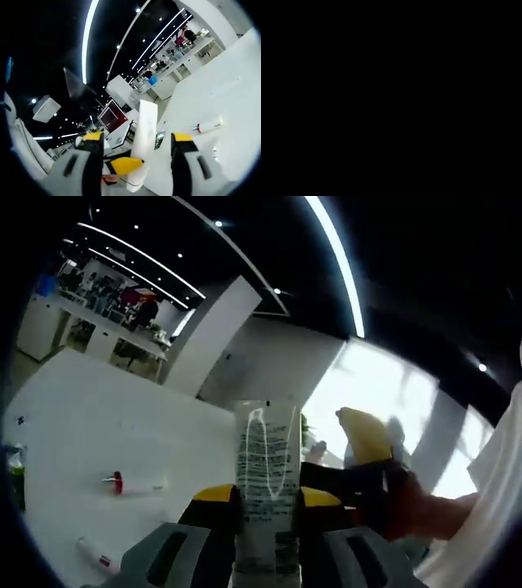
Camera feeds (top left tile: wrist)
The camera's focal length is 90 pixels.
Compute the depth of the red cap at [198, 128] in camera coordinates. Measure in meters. 0.285 m
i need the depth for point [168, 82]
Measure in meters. 2.703 m
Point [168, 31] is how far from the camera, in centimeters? 426.7 cm
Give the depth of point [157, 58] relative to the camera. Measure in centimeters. 535.9 cm
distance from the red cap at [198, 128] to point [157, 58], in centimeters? 585.7 cm
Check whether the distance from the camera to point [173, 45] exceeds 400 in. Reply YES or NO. NO
